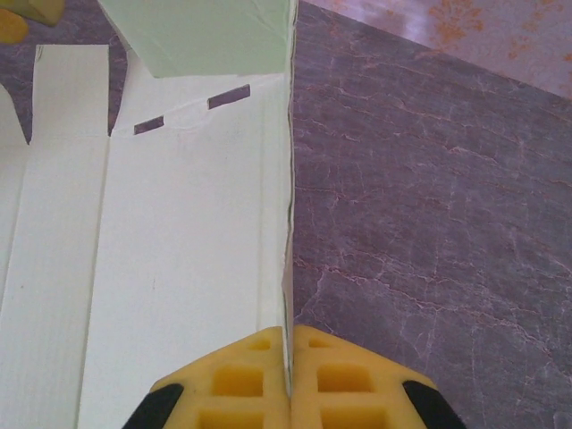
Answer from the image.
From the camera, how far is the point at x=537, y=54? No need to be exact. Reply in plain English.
From the lens, the point at x=537, y=54 is about 14 inches away.
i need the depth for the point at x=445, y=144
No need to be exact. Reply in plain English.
The camera sees the point at x=445, y=144 at a depth of 12 inches.
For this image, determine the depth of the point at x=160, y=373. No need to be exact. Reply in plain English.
From where the picture was taken, the point at x=160, y=373 is about 5 inches away.
